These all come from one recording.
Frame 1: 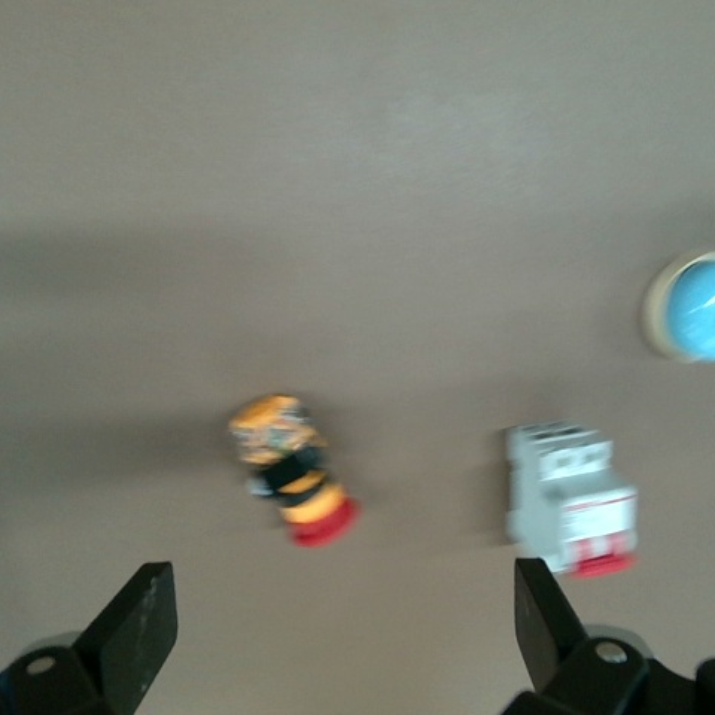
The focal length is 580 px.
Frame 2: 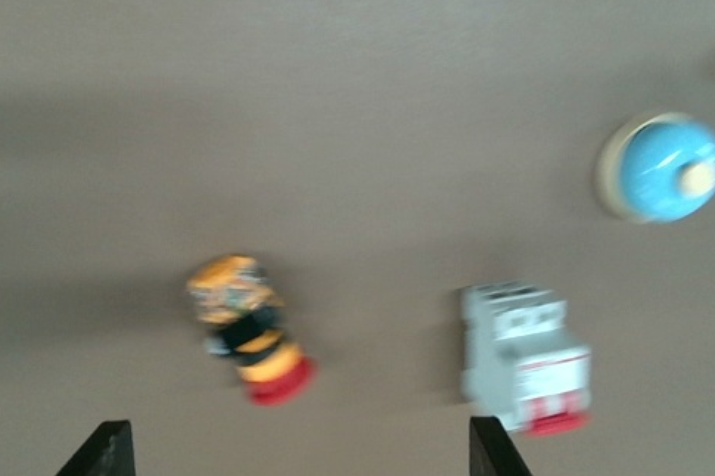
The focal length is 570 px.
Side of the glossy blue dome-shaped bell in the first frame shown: right.
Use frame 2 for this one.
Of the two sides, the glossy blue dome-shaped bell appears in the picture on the right.
